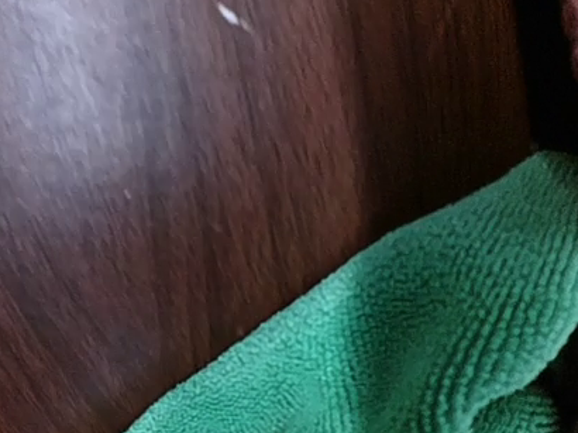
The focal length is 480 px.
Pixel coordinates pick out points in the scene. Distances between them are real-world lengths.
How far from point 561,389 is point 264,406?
0.179ft

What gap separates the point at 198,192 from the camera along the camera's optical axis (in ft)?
0.25

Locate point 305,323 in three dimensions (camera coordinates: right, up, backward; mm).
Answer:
(3, -19, -82)

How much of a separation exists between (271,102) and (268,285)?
3.2cm

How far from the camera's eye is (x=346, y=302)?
80 millimetres

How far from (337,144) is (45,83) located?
4.7cm

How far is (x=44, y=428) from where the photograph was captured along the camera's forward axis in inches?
3.71

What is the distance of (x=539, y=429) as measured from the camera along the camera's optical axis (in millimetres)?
71

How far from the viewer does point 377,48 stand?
0.07 metres

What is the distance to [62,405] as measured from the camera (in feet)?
0.30

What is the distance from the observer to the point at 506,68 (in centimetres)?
7.3

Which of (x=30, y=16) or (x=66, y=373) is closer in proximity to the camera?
(x=30, y=16)

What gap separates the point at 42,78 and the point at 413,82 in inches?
2.30

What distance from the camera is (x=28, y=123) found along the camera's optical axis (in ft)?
0.22

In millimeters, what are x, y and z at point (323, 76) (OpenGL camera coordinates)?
(5, 21, -71)

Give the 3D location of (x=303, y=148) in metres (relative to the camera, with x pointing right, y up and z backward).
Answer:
(0.002, 0.011, -0.075)

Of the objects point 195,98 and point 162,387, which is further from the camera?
point 162,387

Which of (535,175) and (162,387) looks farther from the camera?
(162,387)

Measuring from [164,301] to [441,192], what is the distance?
5.3 cm

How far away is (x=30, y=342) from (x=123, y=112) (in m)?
0.05

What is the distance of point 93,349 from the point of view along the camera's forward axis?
8.6cm
